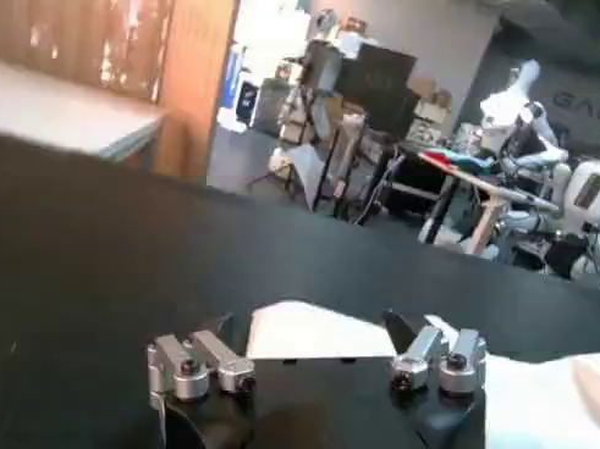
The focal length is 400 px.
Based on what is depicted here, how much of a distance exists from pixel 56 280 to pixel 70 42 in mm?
1092

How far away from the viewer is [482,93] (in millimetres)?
7208

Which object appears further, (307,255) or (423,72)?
(423,72)

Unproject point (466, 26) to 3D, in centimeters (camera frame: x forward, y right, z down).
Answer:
(693.3, 285.2, -340.8)

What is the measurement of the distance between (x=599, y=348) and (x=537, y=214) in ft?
6.530

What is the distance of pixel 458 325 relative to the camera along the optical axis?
42.0 cm

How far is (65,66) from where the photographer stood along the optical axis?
112.4 cm

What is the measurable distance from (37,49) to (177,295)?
1164 mm

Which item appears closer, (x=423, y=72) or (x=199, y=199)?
(x=199, y=199)

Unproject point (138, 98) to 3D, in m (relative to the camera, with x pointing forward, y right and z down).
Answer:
(1.136, -0.460, -0.361)

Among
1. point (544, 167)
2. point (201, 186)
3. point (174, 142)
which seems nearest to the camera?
point (201, 186)

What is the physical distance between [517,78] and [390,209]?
5.823ft

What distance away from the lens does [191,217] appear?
468 mm

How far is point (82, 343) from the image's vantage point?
244 millimetres

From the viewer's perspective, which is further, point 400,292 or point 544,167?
point 544,167

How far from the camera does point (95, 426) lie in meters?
0.197

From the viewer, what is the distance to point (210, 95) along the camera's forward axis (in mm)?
962

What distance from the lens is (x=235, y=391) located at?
0.444ft

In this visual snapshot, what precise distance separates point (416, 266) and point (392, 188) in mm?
3843

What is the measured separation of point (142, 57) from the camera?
3.658 ft

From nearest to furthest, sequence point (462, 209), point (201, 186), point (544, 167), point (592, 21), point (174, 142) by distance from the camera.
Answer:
1. point (201, 186)
2. point (174, 142)
3. point (544, 167)
4. point (462, 209)
5. point (592, 21)

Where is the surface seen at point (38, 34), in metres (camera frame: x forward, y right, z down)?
(1.104, -0.732, -0.532)

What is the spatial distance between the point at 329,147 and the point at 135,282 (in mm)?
3827
